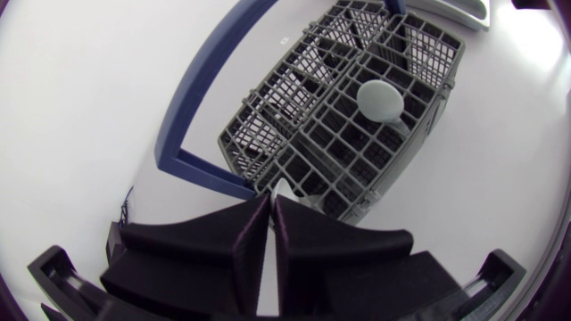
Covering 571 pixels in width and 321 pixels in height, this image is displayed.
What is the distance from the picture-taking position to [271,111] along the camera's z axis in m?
0.18

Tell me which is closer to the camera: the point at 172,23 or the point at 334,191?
the point at 334,191

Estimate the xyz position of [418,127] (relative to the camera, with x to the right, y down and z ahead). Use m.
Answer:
(0.092, -0.012, 0.108)

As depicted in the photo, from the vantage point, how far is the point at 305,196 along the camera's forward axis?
0.454 ft

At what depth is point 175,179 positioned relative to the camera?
1.482ft

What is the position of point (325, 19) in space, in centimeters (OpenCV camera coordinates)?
(5.1, -13.4, 18.1)

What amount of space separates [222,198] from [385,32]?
1.117ft

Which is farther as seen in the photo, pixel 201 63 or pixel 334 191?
pixel 334 191

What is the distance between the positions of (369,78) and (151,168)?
0.65 metres

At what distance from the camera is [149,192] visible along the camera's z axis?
526 millimetres

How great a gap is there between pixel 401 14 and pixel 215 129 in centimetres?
38.5

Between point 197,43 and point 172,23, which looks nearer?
point 172,23

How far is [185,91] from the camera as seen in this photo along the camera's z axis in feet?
0.25

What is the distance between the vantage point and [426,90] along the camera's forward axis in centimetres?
11.0

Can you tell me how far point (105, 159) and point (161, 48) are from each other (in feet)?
1.38

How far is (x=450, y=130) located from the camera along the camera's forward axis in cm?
17.9

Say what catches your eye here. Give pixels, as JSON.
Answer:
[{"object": "green spoon", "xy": [379, 100]}]

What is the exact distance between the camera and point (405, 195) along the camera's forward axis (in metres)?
0.19
